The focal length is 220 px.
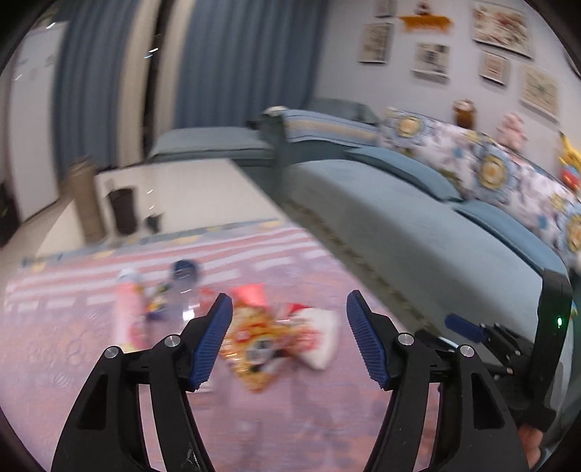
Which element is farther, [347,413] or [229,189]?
[229,189]

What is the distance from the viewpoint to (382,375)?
6.7 centimetres

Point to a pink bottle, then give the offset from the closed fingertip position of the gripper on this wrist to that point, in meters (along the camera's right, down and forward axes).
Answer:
(128, 312), offset (-0.192, 0.051, 0.072)

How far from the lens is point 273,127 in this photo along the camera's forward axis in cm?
118.1

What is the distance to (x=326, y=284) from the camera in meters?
0.365

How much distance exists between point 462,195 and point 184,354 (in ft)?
4.006

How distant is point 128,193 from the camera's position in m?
0.380

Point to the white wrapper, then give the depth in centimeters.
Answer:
[320,334], 24.7 centimeters

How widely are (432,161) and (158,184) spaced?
4.068 ft

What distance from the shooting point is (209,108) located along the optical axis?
175.6cm

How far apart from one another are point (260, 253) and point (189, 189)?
0.402 meters

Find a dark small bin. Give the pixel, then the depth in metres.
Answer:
[122,210], 0.376 metres

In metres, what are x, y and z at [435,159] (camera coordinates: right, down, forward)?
(0.745, -0.415, 0.919)

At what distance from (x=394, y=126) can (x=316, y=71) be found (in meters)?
1.508

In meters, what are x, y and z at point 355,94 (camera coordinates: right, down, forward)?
(0.589, -1.322, 1.661)

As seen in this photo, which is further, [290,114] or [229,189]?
[290,114]

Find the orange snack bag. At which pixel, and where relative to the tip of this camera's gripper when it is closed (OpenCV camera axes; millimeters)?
(254,341), offset (-41, 80, 103)

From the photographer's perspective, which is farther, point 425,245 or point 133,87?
point 133,87

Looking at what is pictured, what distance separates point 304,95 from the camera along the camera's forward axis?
2.083m

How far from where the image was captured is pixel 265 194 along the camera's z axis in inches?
53.98

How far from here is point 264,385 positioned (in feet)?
0.684
